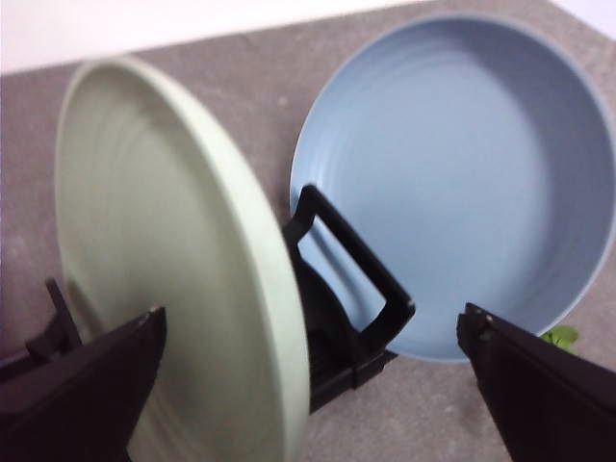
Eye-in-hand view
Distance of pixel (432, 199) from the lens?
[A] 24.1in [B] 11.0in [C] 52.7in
[B] 11.0in
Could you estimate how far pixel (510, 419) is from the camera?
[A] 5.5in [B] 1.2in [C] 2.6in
[C] 2.6in
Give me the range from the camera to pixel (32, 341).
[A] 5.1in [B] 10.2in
[B] 10.2in
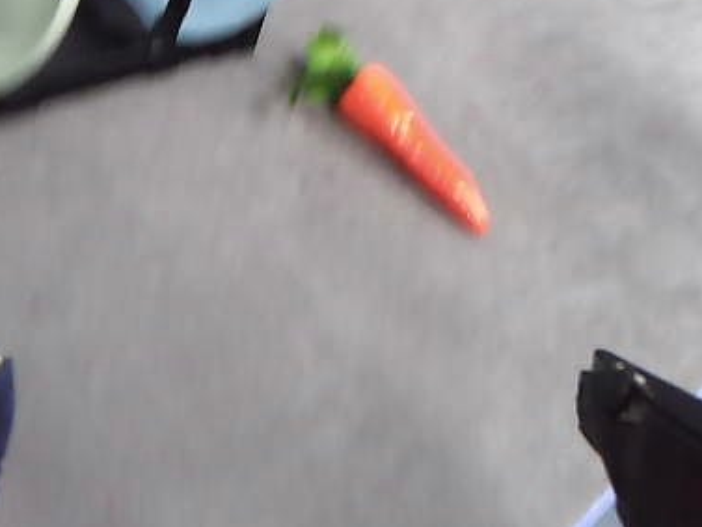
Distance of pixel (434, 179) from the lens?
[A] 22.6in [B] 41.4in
[A] 22.6in
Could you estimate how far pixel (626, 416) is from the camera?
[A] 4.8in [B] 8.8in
[A] 4.8in
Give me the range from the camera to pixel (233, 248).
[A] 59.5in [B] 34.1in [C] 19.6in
[C] 19.6in
